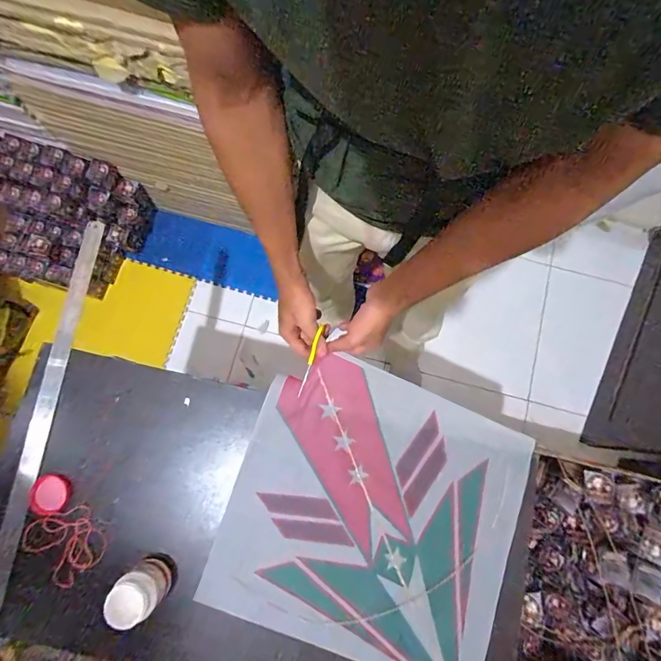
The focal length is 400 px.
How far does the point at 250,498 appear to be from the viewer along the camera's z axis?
0.598 meters

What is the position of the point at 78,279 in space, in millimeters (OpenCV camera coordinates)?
(-407, -82, 655)

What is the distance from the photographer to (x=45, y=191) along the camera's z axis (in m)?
1.188

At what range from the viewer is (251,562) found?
586 millimetres

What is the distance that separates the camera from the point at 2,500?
0.592 m

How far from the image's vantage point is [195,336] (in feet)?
4.526

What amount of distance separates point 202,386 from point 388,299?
32.5 centimetres

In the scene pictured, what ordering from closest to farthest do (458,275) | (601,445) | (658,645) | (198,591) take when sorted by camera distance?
(458,275)
(198,591)
(658,645)
(601,445)

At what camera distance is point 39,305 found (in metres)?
1.419

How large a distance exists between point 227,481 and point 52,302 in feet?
4.114

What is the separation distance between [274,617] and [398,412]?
34.2 cm

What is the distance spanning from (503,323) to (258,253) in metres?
0.923

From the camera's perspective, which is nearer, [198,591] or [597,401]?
[198,591]

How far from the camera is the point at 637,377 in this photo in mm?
1338

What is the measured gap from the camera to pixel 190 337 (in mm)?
1375

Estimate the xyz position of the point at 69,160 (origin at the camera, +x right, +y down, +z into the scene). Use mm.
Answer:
(-758, -492, 1176)

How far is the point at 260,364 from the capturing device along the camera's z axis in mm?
1380

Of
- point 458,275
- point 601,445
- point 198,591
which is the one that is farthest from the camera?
point 601,445

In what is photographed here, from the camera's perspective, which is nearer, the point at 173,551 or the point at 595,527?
the point at 173,551

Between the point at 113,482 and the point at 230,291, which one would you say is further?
the point at 230,291

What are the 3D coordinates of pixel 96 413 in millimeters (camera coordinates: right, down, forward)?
(-362, 129, 626)

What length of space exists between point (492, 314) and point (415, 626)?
1.157 meters

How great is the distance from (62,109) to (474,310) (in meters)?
1.419
